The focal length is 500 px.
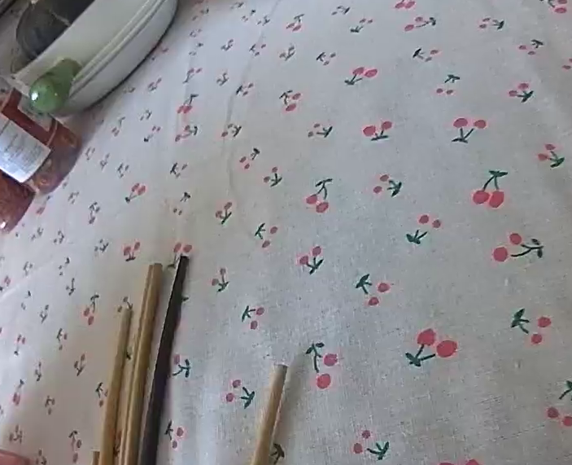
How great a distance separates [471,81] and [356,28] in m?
0.093

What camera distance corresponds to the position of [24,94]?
0.363 meters

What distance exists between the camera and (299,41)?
0.299 m

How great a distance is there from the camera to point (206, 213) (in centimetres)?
25.9

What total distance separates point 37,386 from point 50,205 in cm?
15.0

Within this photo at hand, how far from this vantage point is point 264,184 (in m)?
0.246

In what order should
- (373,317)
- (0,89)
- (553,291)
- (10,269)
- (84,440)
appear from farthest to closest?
1. (10,269)
2. (0,89)
3. (84,440)
4. (373,317)
5. (553,291)

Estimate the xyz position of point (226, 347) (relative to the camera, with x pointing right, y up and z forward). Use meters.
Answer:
(-0.026, -0.047, 0.207)

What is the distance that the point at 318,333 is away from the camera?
18.7 centimetres

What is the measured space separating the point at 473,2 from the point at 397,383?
0.210 m

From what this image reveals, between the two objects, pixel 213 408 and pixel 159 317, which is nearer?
pixel 213 408

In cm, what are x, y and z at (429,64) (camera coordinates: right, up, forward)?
(6.6, 8.6, 23.4)

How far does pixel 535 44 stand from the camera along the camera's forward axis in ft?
0.683

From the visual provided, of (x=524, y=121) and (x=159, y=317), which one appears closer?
(x=524, y=121)

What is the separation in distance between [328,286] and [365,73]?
0.399 ft

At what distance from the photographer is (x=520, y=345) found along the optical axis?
0.144 metres

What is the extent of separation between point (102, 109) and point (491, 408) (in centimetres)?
37.8

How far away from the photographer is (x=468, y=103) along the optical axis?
20.8 cm

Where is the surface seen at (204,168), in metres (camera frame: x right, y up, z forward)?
(-0.046, 0.037, 0.279)

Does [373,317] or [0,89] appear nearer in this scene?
[373,317]

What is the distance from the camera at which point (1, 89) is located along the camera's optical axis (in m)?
0.327

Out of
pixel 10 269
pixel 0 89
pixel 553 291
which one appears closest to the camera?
pixel 553 291

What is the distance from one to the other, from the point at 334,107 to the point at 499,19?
9.8cm
